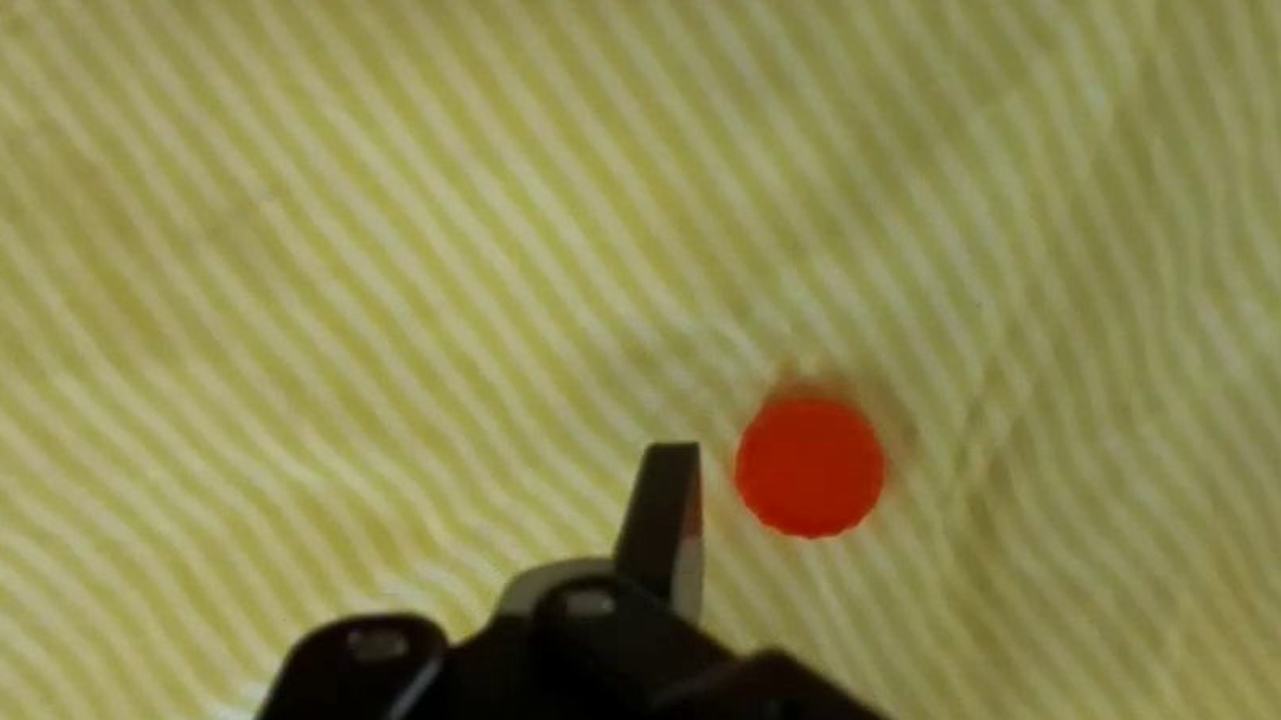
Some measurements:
Question: open gripper how much for the orange chip?
Answer: Roughly 3.4 centimeters

Question: How far from the camera would you say the orange chip is?
Answer: Roughly 25.2 centimeters

